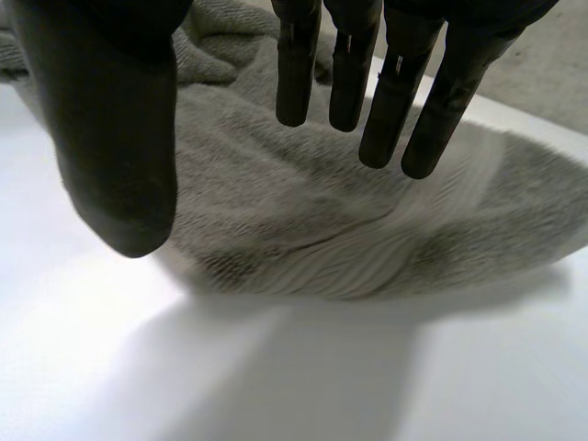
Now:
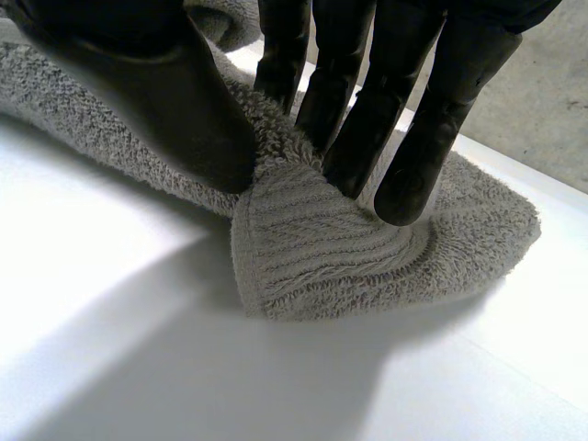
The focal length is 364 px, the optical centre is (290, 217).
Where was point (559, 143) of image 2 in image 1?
out of view
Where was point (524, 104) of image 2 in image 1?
out of view
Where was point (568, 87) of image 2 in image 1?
out of view
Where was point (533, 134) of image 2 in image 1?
out of view
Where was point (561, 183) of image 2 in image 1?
out of view
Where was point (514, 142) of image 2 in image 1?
out of view
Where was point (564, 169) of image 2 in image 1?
out of view
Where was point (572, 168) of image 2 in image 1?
out of view
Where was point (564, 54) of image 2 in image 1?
out of view
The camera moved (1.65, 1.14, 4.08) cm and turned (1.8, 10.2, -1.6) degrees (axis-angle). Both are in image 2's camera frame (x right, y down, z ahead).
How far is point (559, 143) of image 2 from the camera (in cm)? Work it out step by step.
Match in image 1: out of view, so can't triangulate
Depth by eye: about 56.5 cm
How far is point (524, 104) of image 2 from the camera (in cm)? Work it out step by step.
Match in image 1: out of view, so can't triangulate
Depth by eye: about 56.9 cm
